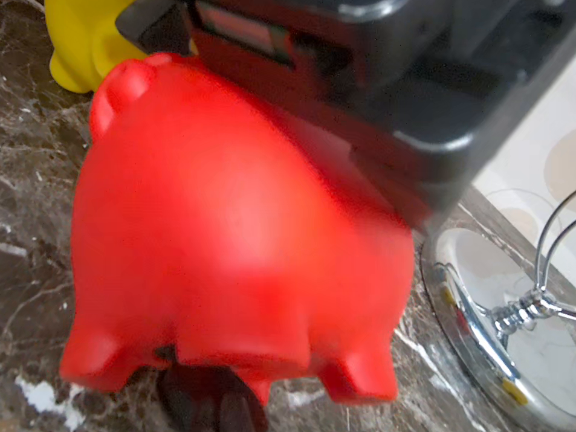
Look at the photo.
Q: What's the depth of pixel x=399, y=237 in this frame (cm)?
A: 10.3
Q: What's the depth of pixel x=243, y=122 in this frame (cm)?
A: 8.9
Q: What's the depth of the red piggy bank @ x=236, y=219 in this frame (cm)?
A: 8.2
